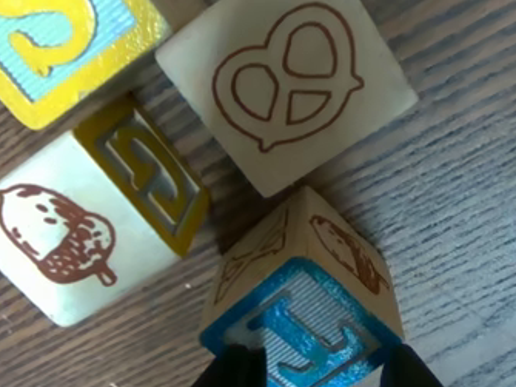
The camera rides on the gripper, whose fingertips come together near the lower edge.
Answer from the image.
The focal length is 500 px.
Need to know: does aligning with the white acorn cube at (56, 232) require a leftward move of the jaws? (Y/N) Y
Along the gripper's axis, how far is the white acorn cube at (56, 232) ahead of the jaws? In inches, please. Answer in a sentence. Projected onto the approach axis, the distance from the fingertips to the white acorn cube at (56, 232) comes to 0.2 in.
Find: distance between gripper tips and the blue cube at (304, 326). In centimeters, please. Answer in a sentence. The gap from the gripper tips to the blue cube at (304, 326) is around 1.0 cm.
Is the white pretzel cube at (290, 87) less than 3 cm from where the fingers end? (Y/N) N
